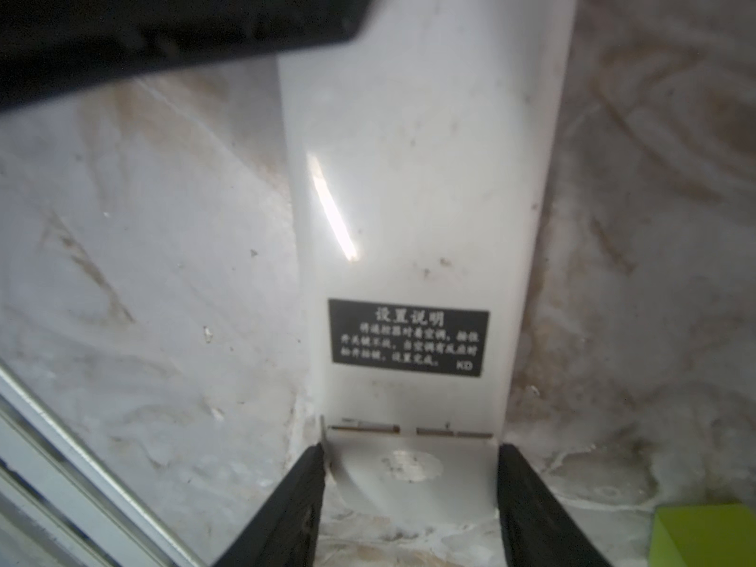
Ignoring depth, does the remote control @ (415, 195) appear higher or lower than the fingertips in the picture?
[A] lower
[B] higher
B
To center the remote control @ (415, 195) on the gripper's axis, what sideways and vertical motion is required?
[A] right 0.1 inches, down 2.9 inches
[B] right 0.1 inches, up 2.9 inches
B
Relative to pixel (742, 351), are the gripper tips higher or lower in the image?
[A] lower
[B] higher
A
